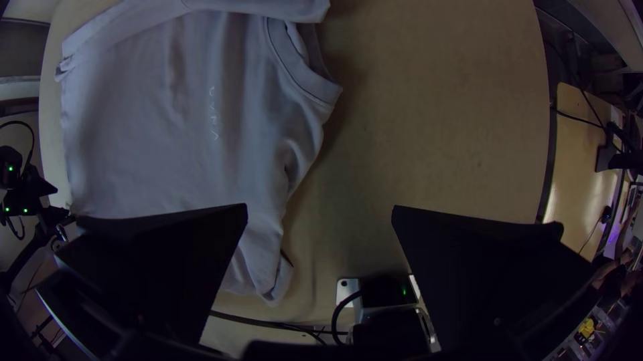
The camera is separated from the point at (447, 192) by 0.23 m.
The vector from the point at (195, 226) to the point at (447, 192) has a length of 0.25 m.
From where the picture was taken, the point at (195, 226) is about 0.07 m away.
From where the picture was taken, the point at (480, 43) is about 0.20 m away.
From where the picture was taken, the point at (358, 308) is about 0.22 m away.
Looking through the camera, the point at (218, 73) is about 0.21 m away.
